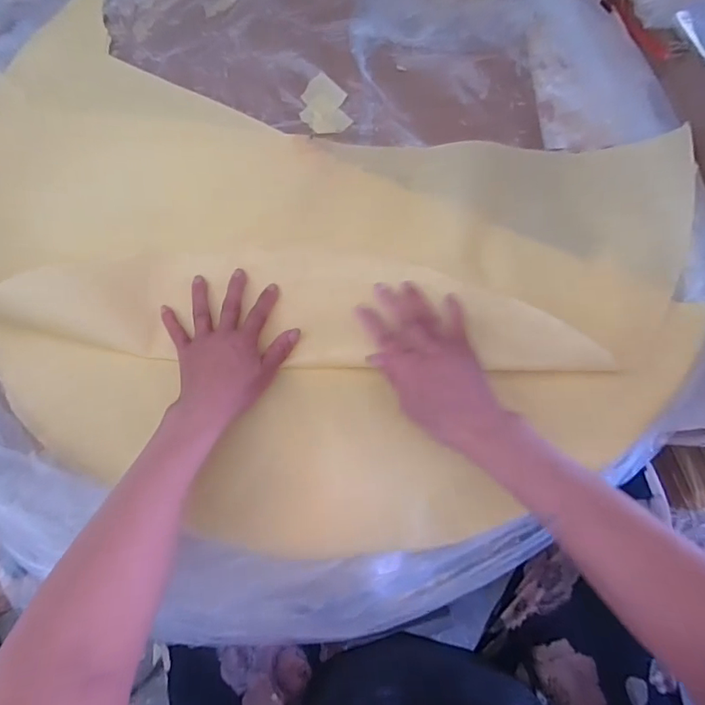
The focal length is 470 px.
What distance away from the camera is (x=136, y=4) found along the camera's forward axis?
602 mm

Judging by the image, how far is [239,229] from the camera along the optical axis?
514 millimetres

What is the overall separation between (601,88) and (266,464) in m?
0.602

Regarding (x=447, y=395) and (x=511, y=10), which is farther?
(x=511, y=10)

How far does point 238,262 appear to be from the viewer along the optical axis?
50.5 centimetres

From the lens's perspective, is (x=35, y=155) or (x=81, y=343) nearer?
(x=81, y=343)

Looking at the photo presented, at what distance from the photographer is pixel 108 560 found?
0.302 m

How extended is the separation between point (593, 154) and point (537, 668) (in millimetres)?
523

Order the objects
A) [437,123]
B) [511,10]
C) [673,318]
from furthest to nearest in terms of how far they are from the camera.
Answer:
[511,10], [437,123], [673,318]

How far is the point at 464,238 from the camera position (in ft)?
1.640

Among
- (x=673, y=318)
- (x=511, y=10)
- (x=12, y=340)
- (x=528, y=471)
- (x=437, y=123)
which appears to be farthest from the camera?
(x=511, y=10)

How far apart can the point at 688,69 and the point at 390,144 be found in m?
0.320

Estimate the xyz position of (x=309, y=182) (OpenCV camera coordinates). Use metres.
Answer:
(-0.052, -0.202, 0.529)

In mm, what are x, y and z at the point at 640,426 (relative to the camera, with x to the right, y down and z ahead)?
(267, 65, 466)

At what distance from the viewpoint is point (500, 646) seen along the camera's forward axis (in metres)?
0.495

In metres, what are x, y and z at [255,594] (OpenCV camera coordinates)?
(-0.084, 0.203, 0.407)

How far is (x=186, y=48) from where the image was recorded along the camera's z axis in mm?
582

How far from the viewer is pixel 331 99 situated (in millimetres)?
565

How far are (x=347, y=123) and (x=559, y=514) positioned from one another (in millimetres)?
479

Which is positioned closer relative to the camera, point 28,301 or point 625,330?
point 28,301

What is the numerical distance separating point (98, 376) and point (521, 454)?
389mm

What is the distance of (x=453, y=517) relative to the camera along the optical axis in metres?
0.455

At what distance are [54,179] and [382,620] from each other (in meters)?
0.558
